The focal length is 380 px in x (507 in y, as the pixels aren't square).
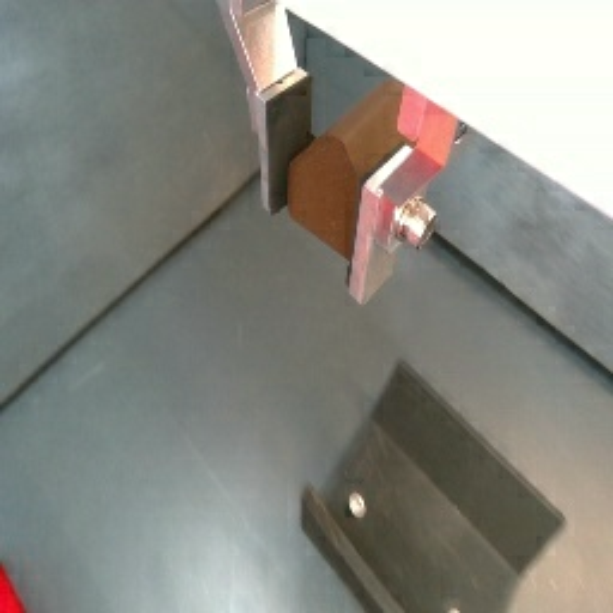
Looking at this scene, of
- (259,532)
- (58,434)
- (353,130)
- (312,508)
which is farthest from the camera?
(58,434)

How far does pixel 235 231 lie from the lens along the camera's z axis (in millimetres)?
360

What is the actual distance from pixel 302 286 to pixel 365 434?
0.372 feet

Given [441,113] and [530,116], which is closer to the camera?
[530,116]

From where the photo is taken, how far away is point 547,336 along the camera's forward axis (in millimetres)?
313

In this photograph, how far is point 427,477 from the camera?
0.850 ft

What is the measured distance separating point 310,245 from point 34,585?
0.278m

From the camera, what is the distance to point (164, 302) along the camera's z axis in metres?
0.327

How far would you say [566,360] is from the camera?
0.998 ft

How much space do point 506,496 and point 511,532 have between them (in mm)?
18

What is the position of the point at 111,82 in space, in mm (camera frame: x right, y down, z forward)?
(-154, -139, 304)

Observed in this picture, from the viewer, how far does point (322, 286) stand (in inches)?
13.17

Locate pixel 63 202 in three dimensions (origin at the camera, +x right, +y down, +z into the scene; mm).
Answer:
(-186, -63, 293)

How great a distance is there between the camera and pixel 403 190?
10.8cm

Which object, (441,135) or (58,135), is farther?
(58,135)

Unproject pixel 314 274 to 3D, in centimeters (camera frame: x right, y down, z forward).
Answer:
(1.4, -2.3, 33.9)

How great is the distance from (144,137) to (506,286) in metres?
0.326

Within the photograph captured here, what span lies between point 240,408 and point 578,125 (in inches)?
10.11

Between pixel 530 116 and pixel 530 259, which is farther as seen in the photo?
pixel 530 259

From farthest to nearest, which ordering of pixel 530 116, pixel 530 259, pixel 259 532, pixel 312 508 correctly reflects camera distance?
1. pixel 530 259
2. pixel 259 532
3. pixel 312 508
4. pixel 530 116

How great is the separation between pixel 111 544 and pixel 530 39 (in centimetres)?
29.1

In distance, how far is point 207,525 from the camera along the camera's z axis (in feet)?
0.831

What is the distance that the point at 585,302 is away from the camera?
0.967 ft
